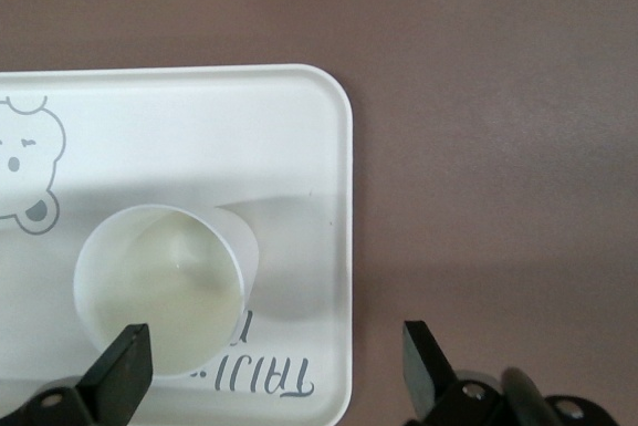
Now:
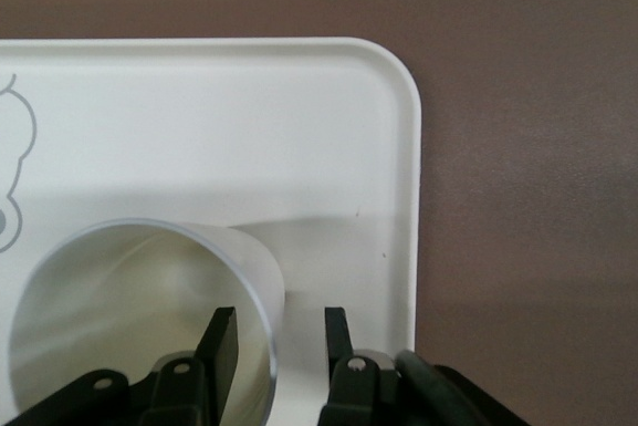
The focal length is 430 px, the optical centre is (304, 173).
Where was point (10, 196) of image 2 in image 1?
[49, 190]
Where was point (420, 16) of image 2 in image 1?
[353, 42]
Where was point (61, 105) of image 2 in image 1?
[83, 119]
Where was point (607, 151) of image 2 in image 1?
[492, 141]
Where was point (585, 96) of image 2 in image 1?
[476, 101]
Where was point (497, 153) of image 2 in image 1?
[411, 145]
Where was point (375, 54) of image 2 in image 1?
[318, 76]
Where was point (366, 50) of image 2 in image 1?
[311, 72]
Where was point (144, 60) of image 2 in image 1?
[145, 82]
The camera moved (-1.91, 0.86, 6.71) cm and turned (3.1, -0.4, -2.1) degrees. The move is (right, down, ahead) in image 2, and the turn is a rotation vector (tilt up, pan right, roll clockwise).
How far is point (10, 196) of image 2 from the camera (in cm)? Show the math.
In image 1: (49, 190)
Lens distortion: small
Corrected for the turn = (49, 190) rotated by (-3.1, 0.4, 2.1) degrees = (51, 204)
Parallax in x = 51 - 10 = 41 px
Pixels from centre = 51 - 304 = -253 px
Depth = (focal length * move right - pixels from centre * move ahead) / parallax = (430 * (-1.91) - (-253) * 6.71) / 41 = (-821.3 - (-1697.63)) / 41 = 876.33 / 41 = 21.4 cm
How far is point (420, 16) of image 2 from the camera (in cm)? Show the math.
In image 1: (353, 42)
Lens distortion: small
Corrected for the turn = (353, 42) rotated by (-3.1, 0.4, 2.1) degrees = (360, 69)
Parallax in x = 360 - 420 = -60 px
Pixels from centre = 360 - 304 = 56 px
Depth = (focal length * move right - pixels from centre * move ahead) / parallax = (430 * (-1.91) - 56 * 6.71) / (-60) = (-821.3 - 375.76) / (-60) = -1197.06 / (-60) = 20.0 cm
